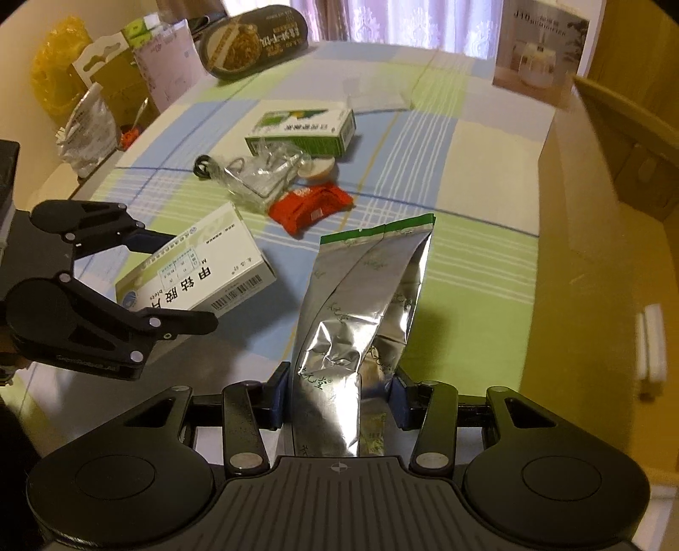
Query: how long the red sachet in real life
Give it in centimeters. Tell me briefly.
Result: Looks like 6.8 cm.
Query: The red sachet or the silver foil pouch, which one's closer? Tell me briefly.
Result: The silver foil pouch is closer to the camera.
Query: For this image, determine the depth of the green-and-white carton. Give it in centimeters. Tell me briefly.
Result: 30.5 cm.
